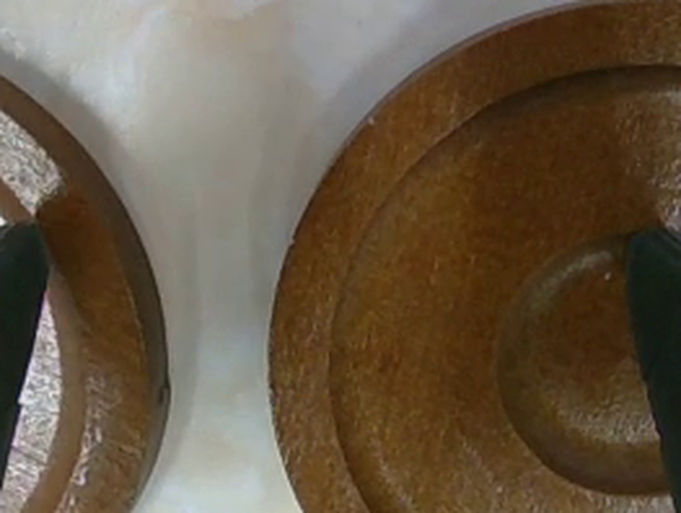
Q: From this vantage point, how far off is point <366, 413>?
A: approximately 15.8 centimeters
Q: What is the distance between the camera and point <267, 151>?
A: approximately 15.7 centimeters
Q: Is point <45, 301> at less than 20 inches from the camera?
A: yes
